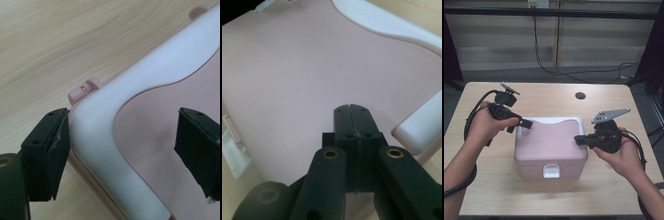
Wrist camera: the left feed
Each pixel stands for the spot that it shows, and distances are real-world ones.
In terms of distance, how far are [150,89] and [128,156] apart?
4.3cm

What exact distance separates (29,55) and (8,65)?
31 millimetres

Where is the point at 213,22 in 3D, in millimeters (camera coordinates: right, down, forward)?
(80, -68, 157)

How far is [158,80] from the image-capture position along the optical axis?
12.3 cm

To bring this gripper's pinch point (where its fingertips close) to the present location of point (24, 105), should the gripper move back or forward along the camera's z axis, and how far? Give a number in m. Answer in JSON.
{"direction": "forward", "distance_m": 0.136}

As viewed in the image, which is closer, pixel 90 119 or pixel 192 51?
pixel 90 119

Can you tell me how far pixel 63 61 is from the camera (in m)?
0.282

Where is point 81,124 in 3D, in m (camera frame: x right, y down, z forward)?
(-0.014, 0.007, 0.098)

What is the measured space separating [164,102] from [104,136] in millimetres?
45

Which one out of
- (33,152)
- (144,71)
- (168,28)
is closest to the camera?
(33,152)

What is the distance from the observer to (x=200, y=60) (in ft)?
0.462

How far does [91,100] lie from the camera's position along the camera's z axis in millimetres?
106

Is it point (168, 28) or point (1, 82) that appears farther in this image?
point (168, 28)

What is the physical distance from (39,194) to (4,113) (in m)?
0.202

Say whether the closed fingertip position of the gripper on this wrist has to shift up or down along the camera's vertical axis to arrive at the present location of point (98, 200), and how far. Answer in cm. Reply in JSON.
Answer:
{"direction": "down", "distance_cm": 10.3}

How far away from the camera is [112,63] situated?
0.303 meters

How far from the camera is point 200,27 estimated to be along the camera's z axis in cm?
15.3

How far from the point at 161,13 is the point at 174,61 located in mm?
276

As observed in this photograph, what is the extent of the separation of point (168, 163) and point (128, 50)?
9.50 inches

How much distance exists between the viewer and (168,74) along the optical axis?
0.125 metres

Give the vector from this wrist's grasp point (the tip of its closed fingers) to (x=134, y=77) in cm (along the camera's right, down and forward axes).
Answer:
(0.8, -2.7, 0.6)

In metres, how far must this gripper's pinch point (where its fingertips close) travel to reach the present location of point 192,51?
0.074

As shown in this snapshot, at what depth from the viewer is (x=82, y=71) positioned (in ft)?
0.936

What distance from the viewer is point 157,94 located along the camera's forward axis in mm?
121

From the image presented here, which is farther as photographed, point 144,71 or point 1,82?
point 1,82

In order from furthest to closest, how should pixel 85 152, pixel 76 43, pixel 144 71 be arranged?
pixel 76 43 > pixel 144 71 > pixel 85 152

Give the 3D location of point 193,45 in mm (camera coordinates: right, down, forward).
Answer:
(59, -46, 141)
